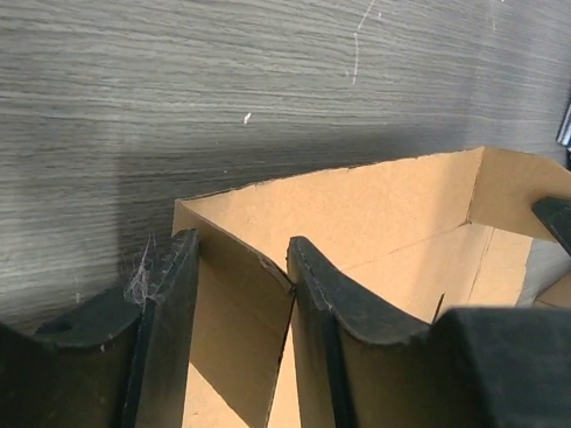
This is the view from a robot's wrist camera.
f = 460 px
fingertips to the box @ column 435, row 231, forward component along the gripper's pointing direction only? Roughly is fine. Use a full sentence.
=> The box @ column 435, row 231 lies ahead of the gripper tips, along the gripper axis, by 9 centimeters.
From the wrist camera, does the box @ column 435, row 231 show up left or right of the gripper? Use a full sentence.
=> To line up with the box @ column 435, row 231, the gripper must shift right.
